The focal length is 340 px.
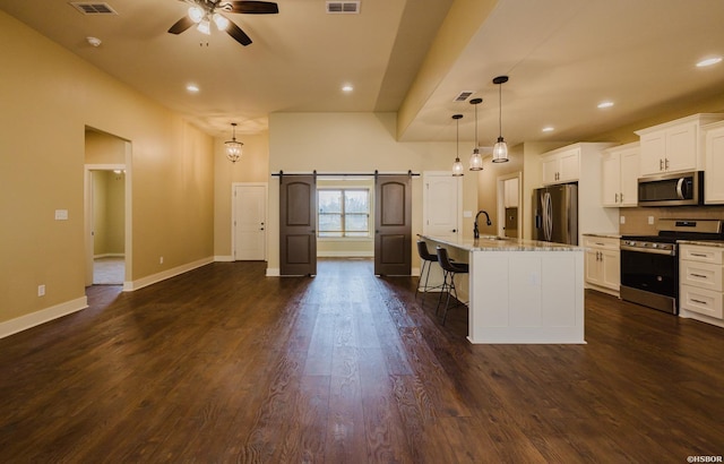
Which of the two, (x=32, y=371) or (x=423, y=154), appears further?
(x=423, y=154)

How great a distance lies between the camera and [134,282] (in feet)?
18.2

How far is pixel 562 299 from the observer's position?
3.23 meters

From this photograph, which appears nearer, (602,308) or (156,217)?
(602,308)

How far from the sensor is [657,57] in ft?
10.6

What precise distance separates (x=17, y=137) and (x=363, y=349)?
4290 mm

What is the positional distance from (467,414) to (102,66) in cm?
609

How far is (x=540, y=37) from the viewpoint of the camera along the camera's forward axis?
2.71 m

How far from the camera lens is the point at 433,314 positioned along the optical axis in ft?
13.7

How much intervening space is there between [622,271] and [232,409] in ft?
17.8

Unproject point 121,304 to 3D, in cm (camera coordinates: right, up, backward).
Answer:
(-332, -101, -463)

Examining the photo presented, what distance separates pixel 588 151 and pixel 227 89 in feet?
20.2

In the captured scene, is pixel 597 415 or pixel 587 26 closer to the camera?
pixel 597 415

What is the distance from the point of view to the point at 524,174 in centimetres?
692

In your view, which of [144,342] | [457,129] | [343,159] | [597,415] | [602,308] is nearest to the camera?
[597,415]

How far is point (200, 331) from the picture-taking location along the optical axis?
3.56 m

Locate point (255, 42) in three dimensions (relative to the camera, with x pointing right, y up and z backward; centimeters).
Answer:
(-129, 228, -405)

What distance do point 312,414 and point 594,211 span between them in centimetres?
587

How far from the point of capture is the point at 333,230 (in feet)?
34.8

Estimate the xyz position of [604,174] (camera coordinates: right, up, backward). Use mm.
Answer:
(4095, 964, -5668)

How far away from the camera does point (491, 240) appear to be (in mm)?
4219

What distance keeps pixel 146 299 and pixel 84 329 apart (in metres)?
1.35

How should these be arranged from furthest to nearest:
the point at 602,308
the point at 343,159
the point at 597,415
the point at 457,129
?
the point at 343,159 > the point at 457,129 > the point at 602,308 > the point at 597,415
